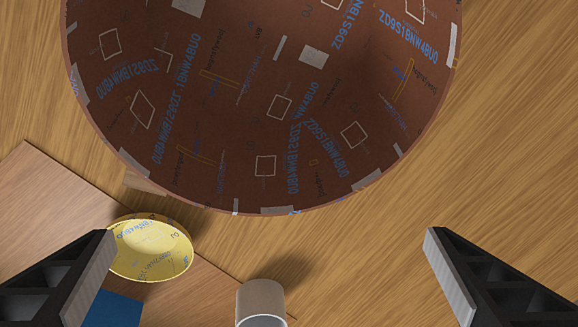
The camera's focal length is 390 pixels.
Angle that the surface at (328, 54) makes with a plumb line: 90 deg
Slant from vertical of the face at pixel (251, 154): 16 deg
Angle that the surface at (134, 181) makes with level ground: 0 deg
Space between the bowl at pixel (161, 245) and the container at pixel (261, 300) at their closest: 80 mm
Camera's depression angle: 54 deg
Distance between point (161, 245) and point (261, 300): 123 mm
